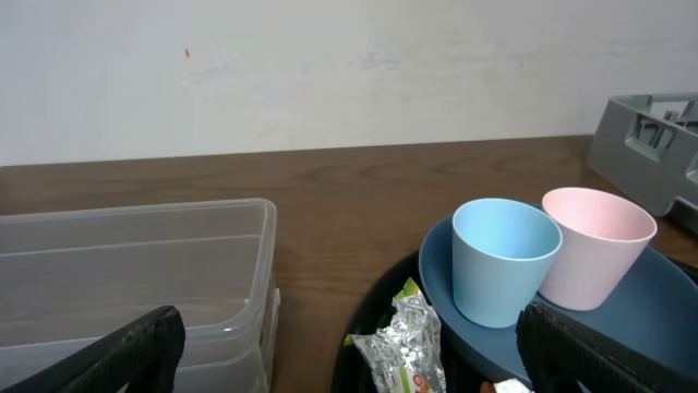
**Question:** Give the vertical distance between the gripper's pointing direction and the round black tray at (352, 367) in the hand-mounted camera view. Roughly is fine. Use a full sentence.
**Answer:** In the eye-in-hand camera, the up/down gap between the gripper's aim and the round black tray at (352, 367) is 6 in down.

**Question:** Left of the end effector or right of it, where's the dark-blue plate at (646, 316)? Use a full sentence.
**Answer:** In this image, the dark-blue plate sits on the gripper's right.

**Question:** how much further forward from the fingertips to the round black tray at (352, 367)
Roughly is fine. Use a full sentence.
**Answer:** Moving straight along its axis, the tool tip reaches the level of the round black tray at (352, 367) after 4 in.

**Question:** Would the gripper still be short of the dark-blue plate after advancing 3 in in the direction it points?
**Answer:** yes

